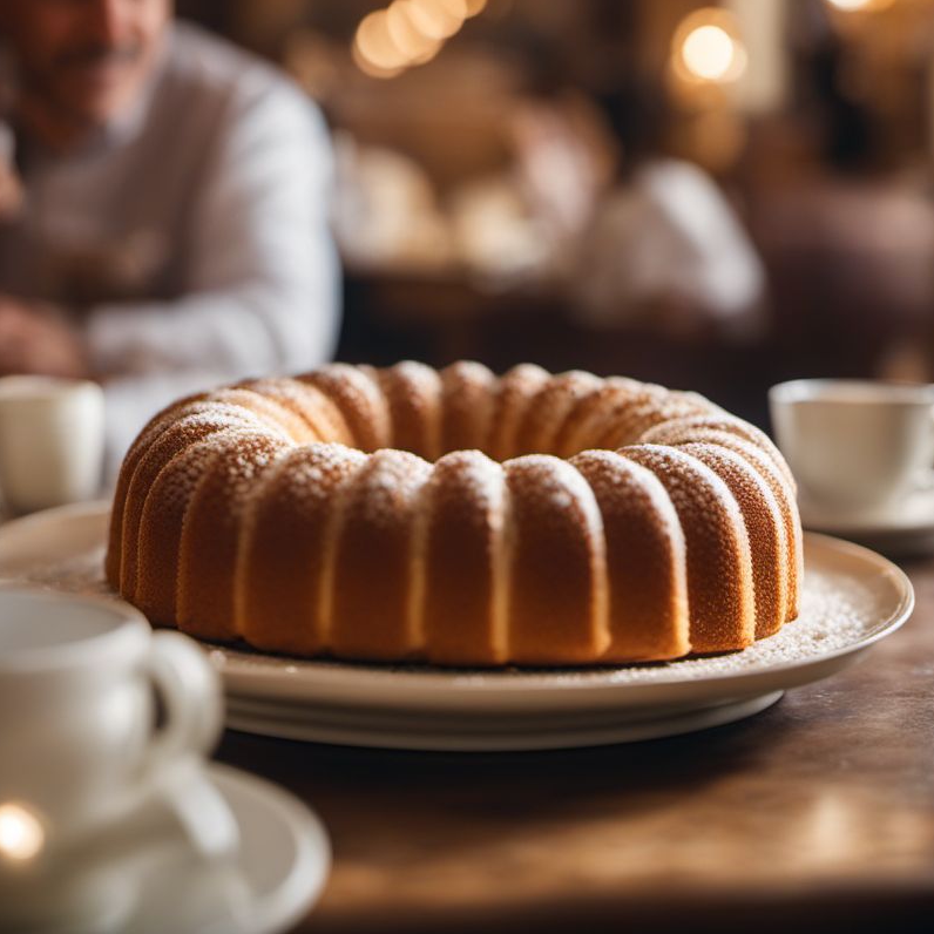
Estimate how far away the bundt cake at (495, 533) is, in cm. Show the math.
Edges: (110, 511), (797, 511)
Physical span ~ 34.1 cm
Span in the image = 797 - 110 = 687 px
Focal length ~ 1450 px
Depth = focal length * physical span / span in the image = 1450 * 34.1 / 687 = 72.0 cm
